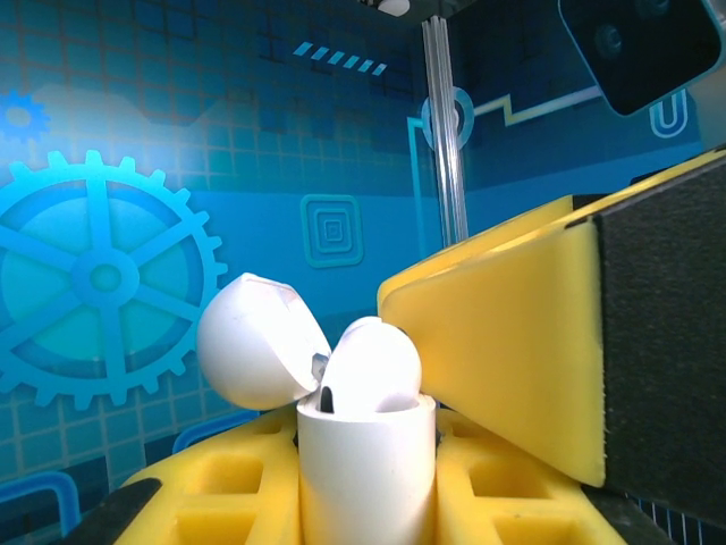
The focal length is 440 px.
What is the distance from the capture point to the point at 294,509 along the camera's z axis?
0.061 m

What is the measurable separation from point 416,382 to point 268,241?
58.6 cm

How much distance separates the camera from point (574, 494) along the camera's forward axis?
0.060 m

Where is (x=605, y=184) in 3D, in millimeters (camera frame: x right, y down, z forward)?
(368, -133, 665)

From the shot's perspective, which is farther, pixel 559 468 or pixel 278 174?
pixel 278 174

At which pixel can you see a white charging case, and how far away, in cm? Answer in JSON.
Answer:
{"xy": [365, 466], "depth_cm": 5.9}

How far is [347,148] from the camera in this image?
0.737m

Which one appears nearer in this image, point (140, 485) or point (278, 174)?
point (140, 485)

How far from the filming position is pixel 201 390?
22.24 inches

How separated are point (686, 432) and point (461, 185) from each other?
83.5 cm

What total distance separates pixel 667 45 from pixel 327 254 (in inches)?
24.04

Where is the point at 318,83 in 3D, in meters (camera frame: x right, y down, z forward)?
(-0.072, -0.302, 0.705)

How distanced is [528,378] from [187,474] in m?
0.052

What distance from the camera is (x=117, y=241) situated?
20.16 inches

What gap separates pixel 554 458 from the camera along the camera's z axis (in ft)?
0.200

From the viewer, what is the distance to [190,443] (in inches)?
21.72

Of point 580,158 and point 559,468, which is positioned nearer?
point 559,468

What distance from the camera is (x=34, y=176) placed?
1.524 ft
